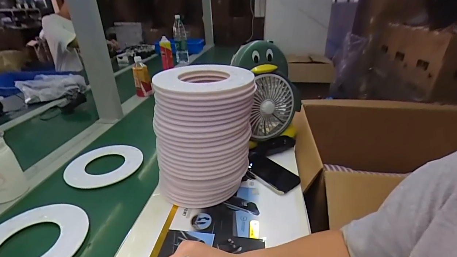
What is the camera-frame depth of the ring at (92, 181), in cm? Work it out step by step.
Edge pixels: (63, 179), (142, 153)
True span across the view ≈ 23.0 cm
Apparent span = √((142 - 63)² + (179 - 153)²) = 83 px
Focal length ≈ 250 px
Depth = focal length · true span / apparent span = 250 · 23.0 / 83 = 69.3 cm
